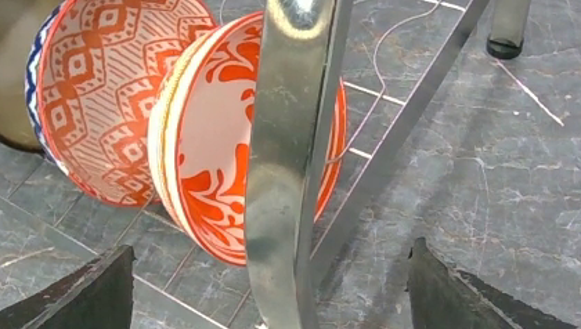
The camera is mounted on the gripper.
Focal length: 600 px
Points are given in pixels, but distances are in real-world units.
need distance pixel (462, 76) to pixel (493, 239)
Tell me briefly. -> Approximately 4.8 inches.
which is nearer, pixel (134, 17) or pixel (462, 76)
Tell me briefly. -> Pixel (134, 17) sits closer.
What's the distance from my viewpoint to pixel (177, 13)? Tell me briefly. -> Around 11.8 inches.
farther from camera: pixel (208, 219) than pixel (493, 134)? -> No.
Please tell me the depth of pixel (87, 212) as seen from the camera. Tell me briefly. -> About 14.6 inches.
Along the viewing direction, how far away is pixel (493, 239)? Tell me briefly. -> I'd say 12.8 inches.
